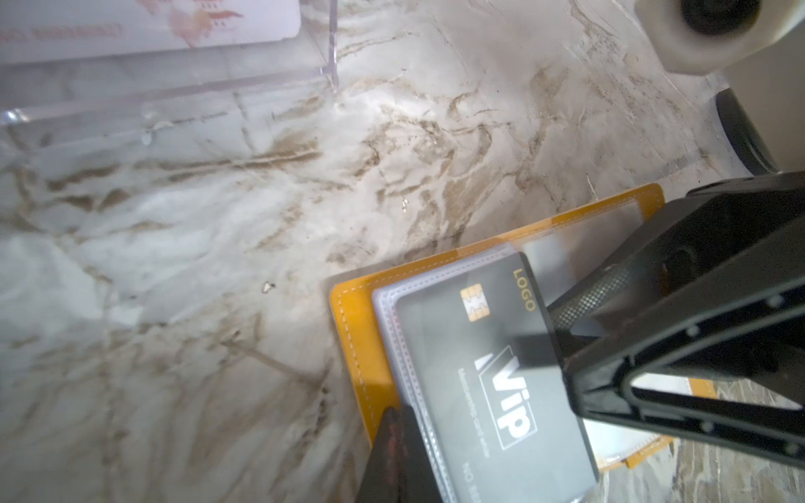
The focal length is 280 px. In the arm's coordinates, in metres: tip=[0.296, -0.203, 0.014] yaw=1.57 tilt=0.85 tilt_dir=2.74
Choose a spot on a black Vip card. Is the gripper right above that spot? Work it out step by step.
Black Vip card: pixel (471, 382)
Spot straight below the gripper: (386, 424)
Error right in the picture ≈ 0.023 m
Error up in the picture ≈ 0.014 m
Picture right, in the arm's axes = (cos(yaw), sin(yaw)) = (cos(1.57), sin(1.57)) = (0.001, 1.000)
Picture up, in the arm's axes = (-sin(yaw), cos(yaw)) = (-1.000, 0.001)
Move = error right × picture right + error up × picture up = 0.023 × (0.001, 1.000) + 0.014 × (-1.000, 0.001) = (-0.014, 0.023) m
New position = tip + move = (0.296, -0.203) + (-0.014, 0.023) = (0.282, -0.180) m
Length of the move = √((-0.014)² + 0.023²) = 0.027 m
Lined up (within 0.02 m)? 0.027 ≥ 0.02, so no
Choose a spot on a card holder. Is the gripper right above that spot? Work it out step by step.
Card holder: pixel (357, 331)
Spot straight below the gripper: (386, 424)
Error right in the picture ≈ -0.014 m
Error up in the picture ≈ 0.030 m
Picture right, in the arm's axes = (cos(yaw), sin(yaw)) = (cos(1.57), sin(1.57)) = (0.001, 1.000)
Picture up, in the arm's axes = (-sin(yaw), cos(yaw)) = (-1.000, 0.001)
Move = error right × picture right + error up × picture up = -0.014 × (0.001, 1.000) + 0.030 × (-1.000, 0.001) = (-0.030, -0.014) m
New position = tip + move = (0.296, -0.203) + (-0.030, -0.014) = (0.266, -0.217) m
Length of the move = √((-0.030)² + (-0.014)²) = 0.033 m
Lined up (within 0.02 m)? 0.033 ≥ 0.02, so no
